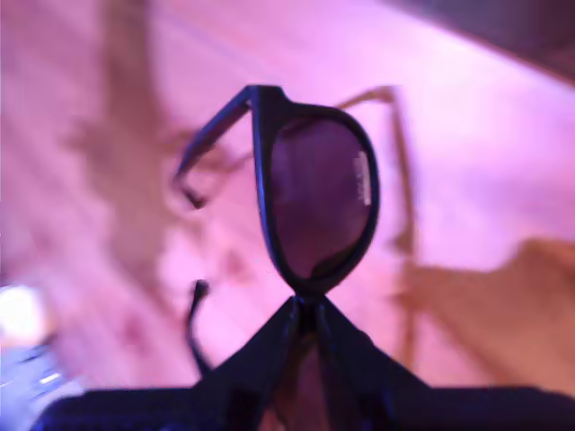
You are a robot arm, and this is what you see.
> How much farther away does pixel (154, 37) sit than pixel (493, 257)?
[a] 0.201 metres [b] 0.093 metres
b
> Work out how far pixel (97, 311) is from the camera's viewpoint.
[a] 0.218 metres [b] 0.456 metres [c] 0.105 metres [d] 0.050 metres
b
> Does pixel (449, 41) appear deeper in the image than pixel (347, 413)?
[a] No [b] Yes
b
